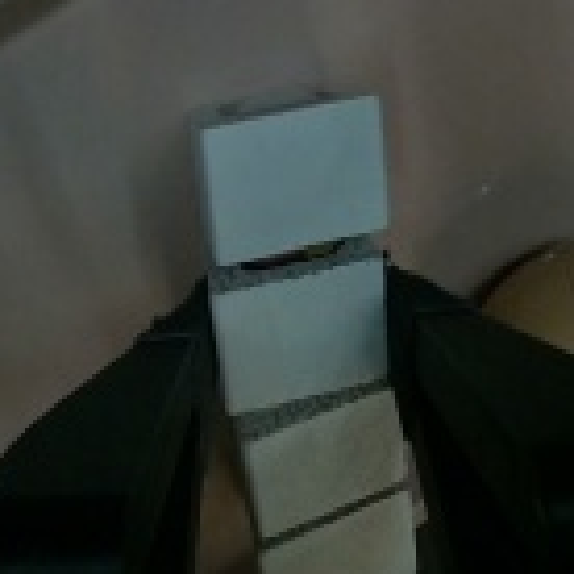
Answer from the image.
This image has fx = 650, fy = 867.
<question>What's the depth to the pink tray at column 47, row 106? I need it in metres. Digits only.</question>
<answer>0.148</answer>
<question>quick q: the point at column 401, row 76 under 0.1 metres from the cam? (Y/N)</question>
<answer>N</answer>
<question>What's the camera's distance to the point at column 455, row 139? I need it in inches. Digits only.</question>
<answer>6.6</answer>
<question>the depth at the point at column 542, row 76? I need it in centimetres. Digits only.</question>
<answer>16.8</answer>
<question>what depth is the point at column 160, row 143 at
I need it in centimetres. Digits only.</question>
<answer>15.5</answer>
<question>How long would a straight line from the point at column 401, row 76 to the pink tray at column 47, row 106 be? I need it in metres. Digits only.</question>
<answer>0.085</answer>
